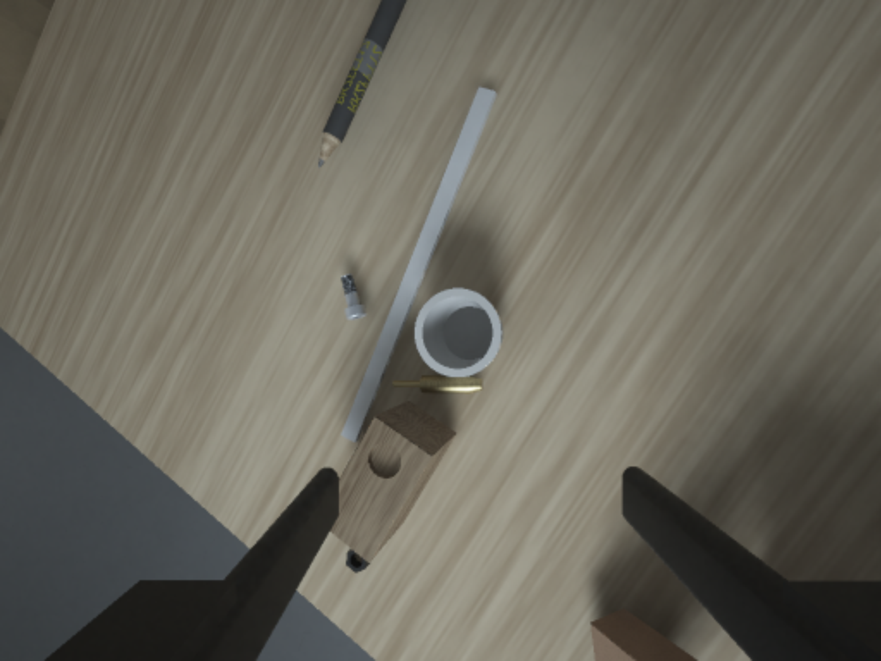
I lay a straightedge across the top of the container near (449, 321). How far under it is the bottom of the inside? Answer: 0.031 m
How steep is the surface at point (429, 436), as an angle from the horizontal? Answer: 90 deg
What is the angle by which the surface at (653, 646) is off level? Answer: 90 deg
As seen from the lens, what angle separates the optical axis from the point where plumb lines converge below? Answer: 16 deg
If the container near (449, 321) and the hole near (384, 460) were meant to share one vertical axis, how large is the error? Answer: 0.069 m
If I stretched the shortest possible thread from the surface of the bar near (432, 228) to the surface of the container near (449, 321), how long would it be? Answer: 0.019 m
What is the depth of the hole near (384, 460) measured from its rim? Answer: 0.004 m
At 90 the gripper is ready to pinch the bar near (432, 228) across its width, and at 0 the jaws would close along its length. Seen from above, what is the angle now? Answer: 66 deg
